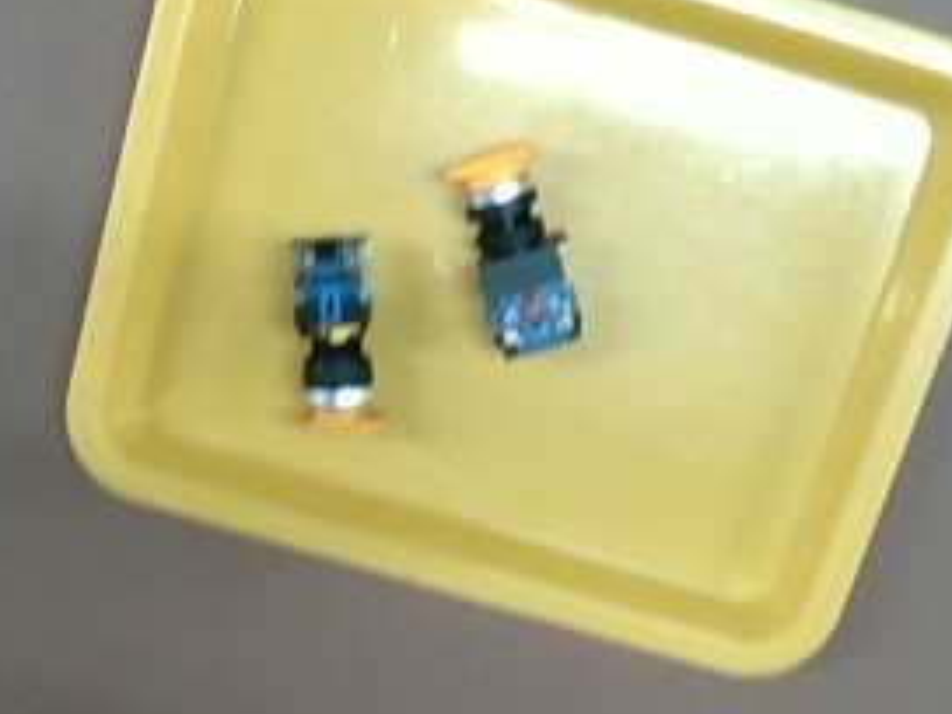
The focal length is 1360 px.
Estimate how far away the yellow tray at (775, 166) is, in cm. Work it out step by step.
Actual size ~ 32.9 cm
Edge pixels: (125, 146), (928, 380)
Apparent size = sqrt((928 - 125)**2 + (380 - 146)**2) = 836 px
Distance = focal length * actual size / apparent size = 1360 * 32.9 / 836 = 53.5 cm
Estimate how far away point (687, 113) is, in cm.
53.8
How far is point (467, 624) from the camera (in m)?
0.597
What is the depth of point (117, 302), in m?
0.546
